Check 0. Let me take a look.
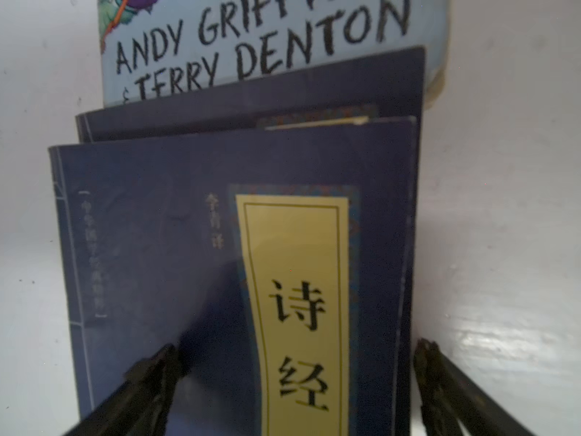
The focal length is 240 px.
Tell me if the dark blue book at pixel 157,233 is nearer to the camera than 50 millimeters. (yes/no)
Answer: No
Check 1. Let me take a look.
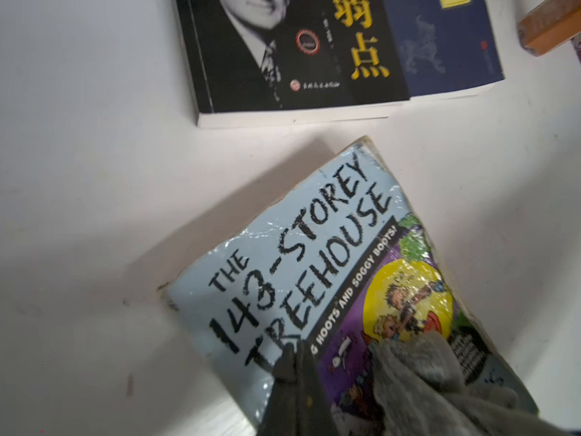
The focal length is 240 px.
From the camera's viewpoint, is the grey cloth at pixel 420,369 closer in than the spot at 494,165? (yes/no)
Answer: Yes
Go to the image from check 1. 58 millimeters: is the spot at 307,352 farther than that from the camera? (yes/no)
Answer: Yes
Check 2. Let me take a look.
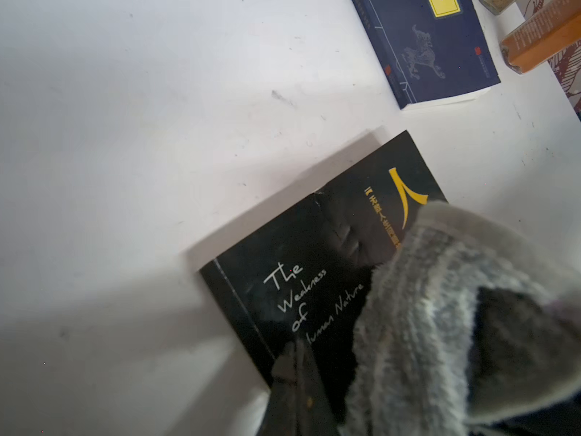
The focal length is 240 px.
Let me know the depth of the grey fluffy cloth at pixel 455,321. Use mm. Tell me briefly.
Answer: That's 71 millimeters.
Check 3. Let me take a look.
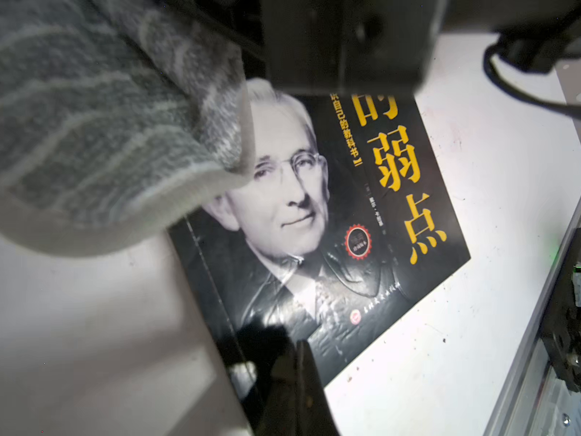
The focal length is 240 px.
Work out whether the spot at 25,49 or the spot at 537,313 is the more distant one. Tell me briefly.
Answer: The more distant is the spot at 537,313.
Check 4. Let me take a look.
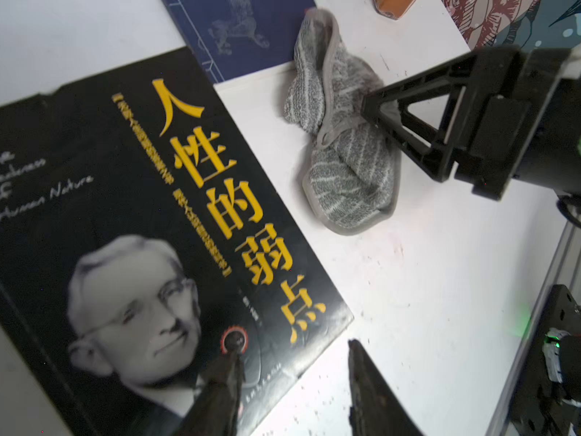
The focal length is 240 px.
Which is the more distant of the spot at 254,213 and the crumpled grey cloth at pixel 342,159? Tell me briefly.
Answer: The crumpled grey cloth at pixel 342,159 is more distant.
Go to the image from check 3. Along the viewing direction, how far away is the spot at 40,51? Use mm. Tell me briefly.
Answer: It's about 63 millimeters away.
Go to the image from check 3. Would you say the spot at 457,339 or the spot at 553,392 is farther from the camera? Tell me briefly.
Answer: The spot at 553,392 is farther.
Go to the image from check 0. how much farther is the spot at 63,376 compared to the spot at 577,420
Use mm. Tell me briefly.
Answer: by 75 millimeters
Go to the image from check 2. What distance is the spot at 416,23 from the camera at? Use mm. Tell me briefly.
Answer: Its depth is about 217 millimeters.
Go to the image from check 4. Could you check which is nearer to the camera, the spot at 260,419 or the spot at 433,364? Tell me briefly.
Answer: The spot at 260,419 sits closer.
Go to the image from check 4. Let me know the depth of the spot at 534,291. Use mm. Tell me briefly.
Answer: Its depth is about 311 millimeters.
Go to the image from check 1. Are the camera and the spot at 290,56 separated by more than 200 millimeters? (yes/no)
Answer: No
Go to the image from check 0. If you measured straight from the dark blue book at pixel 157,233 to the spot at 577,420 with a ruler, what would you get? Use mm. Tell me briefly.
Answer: roughly 158 millimeters
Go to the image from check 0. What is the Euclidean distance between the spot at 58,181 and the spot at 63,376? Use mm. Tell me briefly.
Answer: I'd say 131 millimeters.
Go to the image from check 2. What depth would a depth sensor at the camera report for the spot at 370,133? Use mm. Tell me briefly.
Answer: Somewhere near 169 millimeters.
